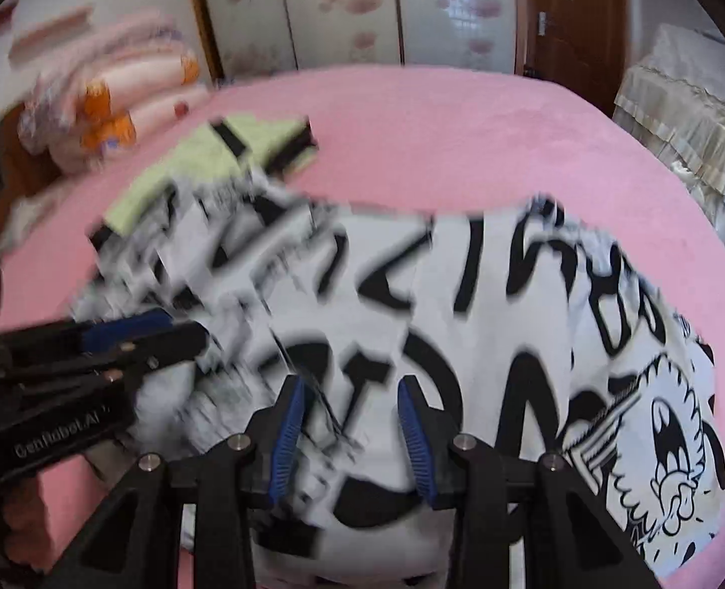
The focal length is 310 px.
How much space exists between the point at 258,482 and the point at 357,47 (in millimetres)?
2154

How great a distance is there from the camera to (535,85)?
31.76 inches

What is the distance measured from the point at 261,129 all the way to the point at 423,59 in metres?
1.712

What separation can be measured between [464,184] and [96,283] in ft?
1.371

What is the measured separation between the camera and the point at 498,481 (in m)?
0.062

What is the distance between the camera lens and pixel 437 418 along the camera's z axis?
9.6 centimetres

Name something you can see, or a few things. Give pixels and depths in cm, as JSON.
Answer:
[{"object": "pink plush bed", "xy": [450, 134], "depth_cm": 44.4}]

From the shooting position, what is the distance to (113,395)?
0.323 ft

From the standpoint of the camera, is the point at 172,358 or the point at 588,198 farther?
the point at 588,198

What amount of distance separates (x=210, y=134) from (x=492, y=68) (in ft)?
6.074

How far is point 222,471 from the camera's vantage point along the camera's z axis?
0.210ft

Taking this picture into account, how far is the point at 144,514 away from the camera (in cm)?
4.3

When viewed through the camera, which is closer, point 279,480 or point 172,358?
point 279,480

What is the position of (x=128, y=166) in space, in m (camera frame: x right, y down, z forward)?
(-0.648, -0.366, 0.623)

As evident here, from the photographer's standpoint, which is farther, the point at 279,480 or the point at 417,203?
the point at 417,203

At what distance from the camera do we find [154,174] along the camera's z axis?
33.7 cm

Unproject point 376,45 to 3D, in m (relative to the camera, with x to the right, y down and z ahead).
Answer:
(0.108, -1.551, 1.461)

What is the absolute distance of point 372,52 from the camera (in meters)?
1.504
